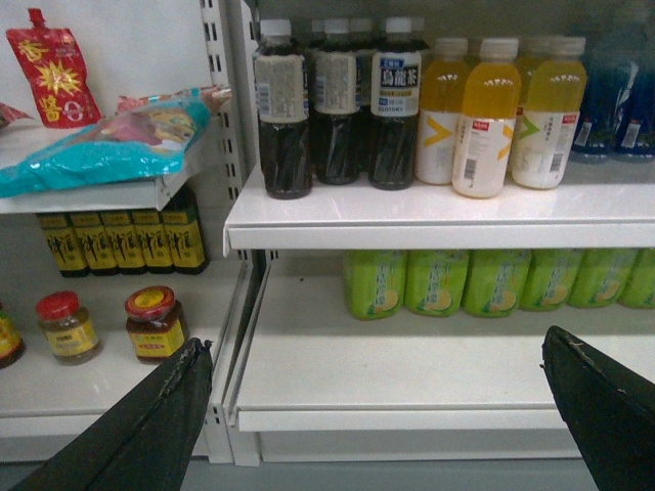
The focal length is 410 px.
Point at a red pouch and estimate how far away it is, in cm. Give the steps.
Position in the image: (50, 61)
Endpoints: (27, 80), (82, 57)
Size in the image = sqrt((82 - 27)^2 + (80 - 57)^2) = 60 px
True size ≈ 9.5 cm
Distance from the camera = focal length * true size / size in the image = 410 * 9.5 / 60 = 64.9 cm
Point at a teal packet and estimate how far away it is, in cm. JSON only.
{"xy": [112, 144], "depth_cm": 45.0}
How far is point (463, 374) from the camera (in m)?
0.63
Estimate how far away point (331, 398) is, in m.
0.60
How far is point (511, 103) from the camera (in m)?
0.48
